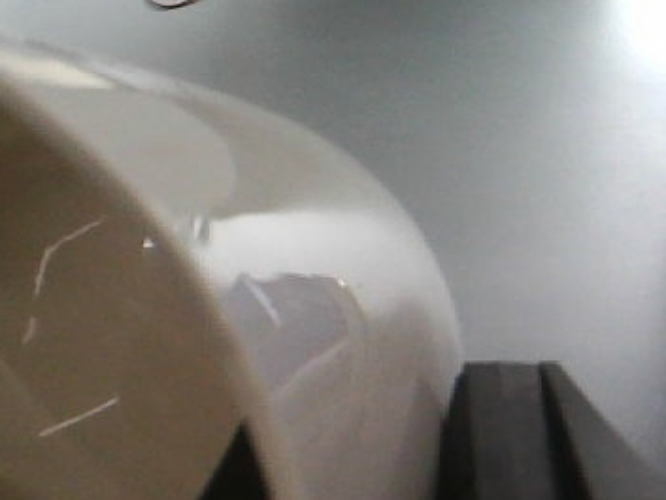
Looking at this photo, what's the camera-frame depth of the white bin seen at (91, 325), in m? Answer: About 0.175 meters.
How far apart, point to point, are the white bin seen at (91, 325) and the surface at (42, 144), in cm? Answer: About 3.4 centimeters.
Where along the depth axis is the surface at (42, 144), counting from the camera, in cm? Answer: About 16.3 centimeters.
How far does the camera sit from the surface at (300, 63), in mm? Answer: About 1898 millimeters.
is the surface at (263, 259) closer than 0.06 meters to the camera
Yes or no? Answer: No.
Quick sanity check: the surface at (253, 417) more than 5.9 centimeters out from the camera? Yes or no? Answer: Yes.
